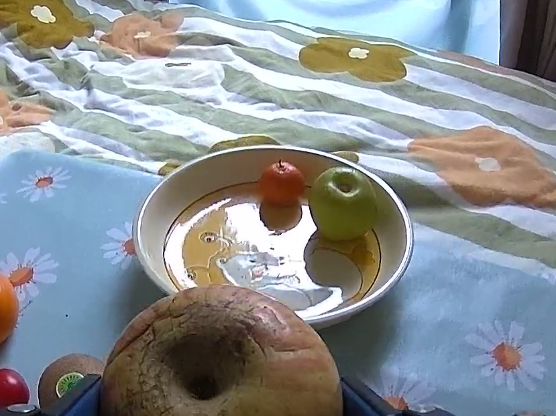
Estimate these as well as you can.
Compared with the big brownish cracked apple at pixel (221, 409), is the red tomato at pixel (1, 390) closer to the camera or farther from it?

farther

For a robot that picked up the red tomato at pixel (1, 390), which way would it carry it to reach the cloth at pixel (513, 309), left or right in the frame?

right

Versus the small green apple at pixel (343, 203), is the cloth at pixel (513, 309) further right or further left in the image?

right

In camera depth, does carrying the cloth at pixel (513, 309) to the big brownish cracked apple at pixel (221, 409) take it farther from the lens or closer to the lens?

closer

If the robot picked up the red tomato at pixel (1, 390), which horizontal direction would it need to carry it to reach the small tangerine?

right

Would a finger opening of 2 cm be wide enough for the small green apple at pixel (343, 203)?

no

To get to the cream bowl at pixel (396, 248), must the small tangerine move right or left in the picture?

right

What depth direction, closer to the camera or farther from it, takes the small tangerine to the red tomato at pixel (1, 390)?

closer

